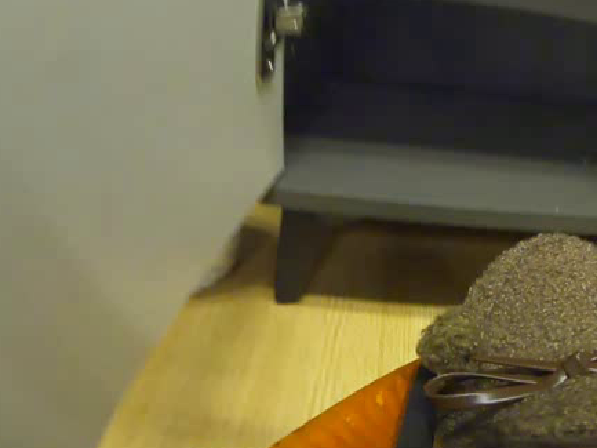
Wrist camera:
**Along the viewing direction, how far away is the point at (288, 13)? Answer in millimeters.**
approximately 221 mm

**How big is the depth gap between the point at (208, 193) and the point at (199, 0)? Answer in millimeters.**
approximately 54 mm

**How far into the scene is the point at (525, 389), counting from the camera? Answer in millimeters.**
approximately 92 mm

